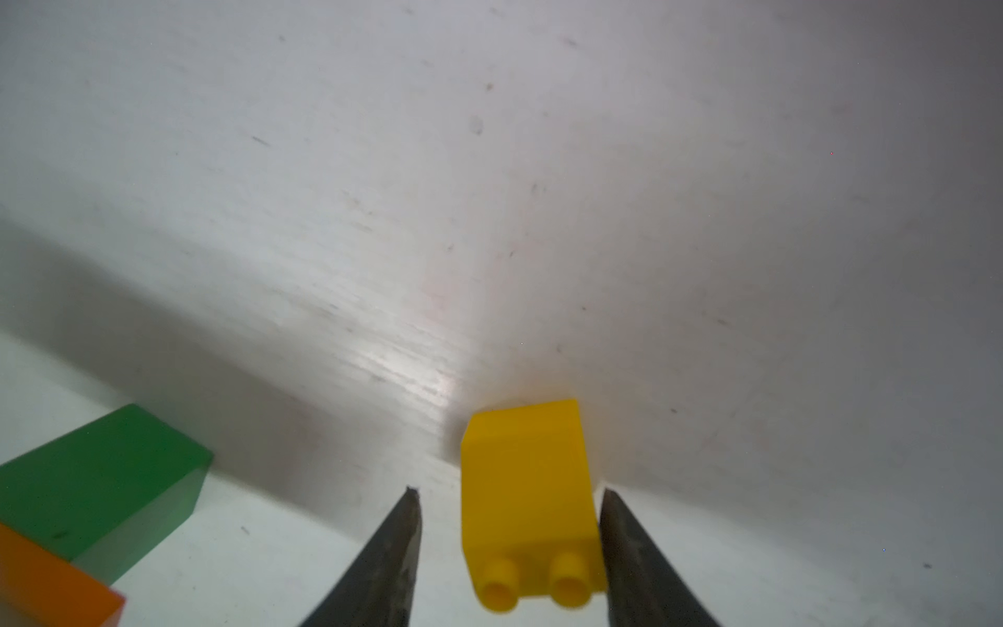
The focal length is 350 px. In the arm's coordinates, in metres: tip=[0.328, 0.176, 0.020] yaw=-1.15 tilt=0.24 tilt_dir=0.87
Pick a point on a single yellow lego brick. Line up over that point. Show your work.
Single yellow lego brick: pixel (525, 488)
Spot straight below the gripper: (504, 512)
Gap right in the picture ≈ 0.006 m
Gap up in the picture ≈ 0.016 m
Picture right, in the arm's axes = (cos(yaw), sin(yaw)) = (cos(-1.15), sin(-1.15)) = (0.408, -0.913)
Picture up, in the arm's axes = (-sin(yaw), cos(yaw)) = (0.913, 0.408)
Move = gap right * picture right + gap up * picture up = 0.006 * (0.408, -0.913) + 0.016 * (0.913, 0.408) = (0.017, 0.001) m
Target = tip + move = (0.328, 0.176) + (0.017, 0.001) = (0.345, 0.177) m
Length of the move = sqrt(0.017^2 + 0.001^2) = 0.017 m
Lined up to begin with (within 0.02 m)? 0.017 < 0.02, so yes
